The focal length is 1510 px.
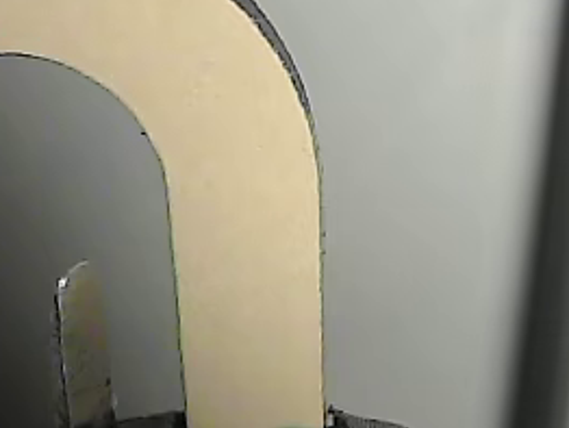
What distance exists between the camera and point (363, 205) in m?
0.220

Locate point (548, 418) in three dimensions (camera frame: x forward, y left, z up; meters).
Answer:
(0.218, -0.039, -0.030)

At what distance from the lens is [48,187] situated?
0.212 m

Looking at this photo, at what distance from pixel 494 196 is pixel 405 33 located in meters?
0.028

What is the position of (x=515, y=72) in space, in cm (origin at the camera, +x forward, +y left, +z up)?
(21.7, -3.4, 2.1)

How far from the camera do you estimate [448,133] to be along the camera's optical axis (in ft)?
0.719

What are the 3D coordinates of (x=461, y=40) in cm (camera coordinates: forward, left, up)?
(21.7, -2.6, 2.5)

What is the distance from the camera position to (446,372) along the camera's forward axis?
227 millimetres

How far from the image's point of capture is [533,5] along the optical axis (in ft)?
0.708

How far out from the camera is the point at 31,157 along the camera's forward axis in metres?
0.211

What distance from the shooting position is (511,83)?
21.8 centimetres

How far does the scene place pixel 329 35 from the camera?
21.5 cm

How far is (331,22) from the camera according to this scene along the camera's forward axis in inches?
8.46
